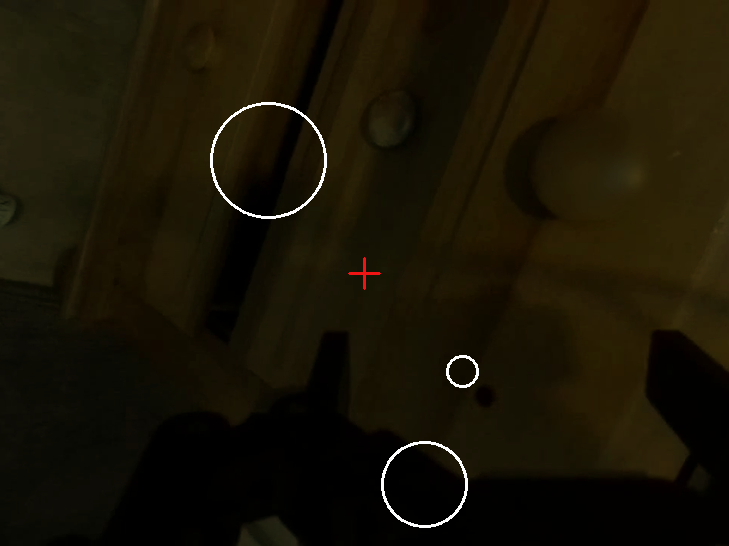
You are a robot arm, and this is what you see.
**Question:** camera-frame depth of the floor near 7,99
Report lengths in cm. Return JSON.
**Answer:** {"result_cm": 67}

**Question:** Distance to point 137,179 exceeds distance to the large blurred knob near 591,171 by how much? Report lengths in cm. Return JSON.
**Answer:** {"result_cm": 44}

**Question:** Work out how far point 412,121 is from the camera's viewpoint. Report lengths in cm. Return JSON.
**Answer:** {"result_cm": 43}

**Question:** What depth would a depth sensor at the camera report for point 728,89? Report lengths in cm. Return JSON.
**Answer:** {"result_cm": 20}

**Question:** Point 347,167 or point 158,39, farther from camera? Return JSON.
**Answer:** {"result": "point 158,39"}

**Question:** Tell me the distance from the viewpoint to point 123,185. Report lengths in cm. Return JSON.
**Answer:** {"result_cm": 67}

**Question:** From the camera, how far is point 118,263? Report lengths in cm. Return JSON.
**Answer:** {"result_cm": 67}

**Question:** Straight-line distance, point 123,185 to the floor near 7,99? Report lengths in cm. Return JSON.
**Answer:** {"result_cm": 16}

